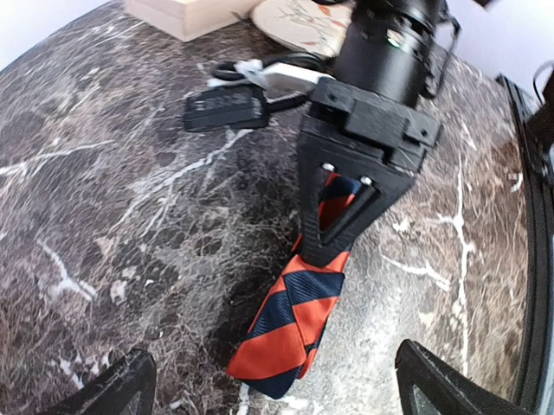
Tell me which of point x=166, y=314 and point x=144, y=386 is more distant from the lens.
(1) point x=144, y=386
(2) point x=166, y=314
2
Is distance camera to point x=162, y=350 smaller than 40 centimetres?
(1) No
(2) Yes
2
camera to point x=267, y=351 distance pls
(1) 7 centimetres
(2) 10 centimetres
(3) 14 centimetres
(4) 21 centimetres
3
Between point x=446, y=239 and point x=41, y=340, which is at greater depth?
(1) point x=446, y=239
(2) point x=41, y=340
1
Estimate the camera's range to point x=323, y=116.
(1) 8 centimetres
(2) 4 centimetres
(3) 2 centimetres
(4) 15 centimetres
4
